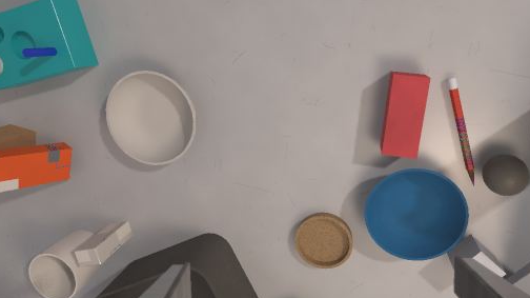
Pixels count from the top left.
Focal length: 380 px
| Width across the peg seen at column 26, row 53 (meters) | 0.01 |
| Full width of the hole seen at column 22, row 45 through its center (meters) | 0.03 |
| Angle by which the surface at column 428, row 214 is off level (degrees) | 1 |
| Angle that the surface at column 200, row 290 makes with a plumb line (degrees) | 90 |
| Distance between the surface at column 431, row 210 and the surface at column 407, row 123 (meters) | 0.12 |
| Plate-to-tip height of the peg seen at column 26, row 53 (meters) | 0.04 |
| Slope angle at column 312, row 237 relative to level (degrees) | 0 |
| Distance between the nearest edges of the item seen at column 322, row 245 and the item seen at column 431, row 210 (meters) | 0.03 |
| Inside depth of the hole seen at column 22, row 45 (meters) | 0.01 |
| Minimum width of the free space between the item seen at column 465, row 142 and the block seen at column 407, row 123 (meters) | 0.02 |
